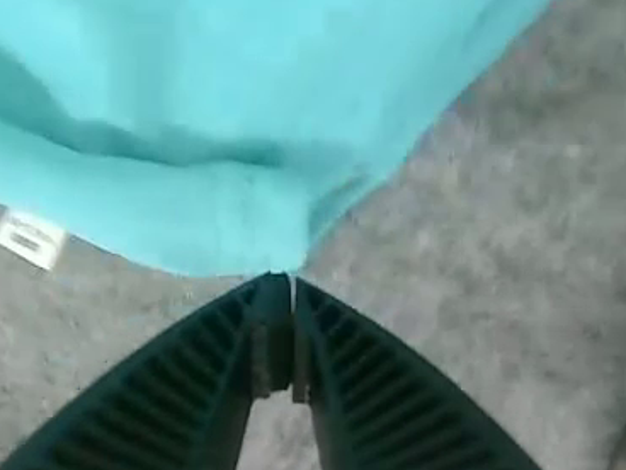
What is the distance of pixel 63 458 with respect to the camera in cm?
9.1

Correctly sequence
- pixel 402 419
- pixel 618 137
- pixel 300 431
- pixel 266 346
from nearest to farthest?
pixel 402 419 < pixel 266 346 < pixel 618 137 < pixel 300 431

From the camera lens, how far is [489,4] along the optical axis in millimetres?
135

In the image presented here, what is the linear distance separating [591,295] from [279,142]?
78 millimetres

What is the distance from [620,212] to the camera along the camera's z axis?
6.23 inches

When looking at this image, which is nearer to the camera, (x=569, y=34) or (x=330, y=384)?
(x=330, y=384)

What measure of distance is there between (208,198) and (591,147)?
0.08 meters

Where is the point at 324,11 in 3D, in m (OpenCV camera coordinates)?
(0.002, -0.042, 0.142)

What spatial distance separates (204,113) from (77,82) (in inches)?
1.08

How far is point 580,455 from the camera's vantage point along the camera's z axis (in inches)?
8.21

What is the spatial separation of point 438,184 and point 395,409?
71 mm

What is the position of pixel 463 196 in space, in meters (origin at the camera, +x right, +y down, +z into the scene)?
(0.032, -0.008, 0.162)

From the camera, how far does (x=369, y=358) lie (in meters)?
0.11

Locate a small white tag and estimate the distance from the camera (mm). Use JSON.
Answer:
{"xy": [29, 239], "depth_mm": 191}

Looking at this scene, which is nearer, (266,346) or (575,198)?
(266,346)

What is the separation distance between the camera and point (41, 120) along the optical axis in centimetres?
16.7

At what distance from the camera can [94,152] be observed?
0.17 m

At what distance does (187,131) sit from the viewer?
0.537ft
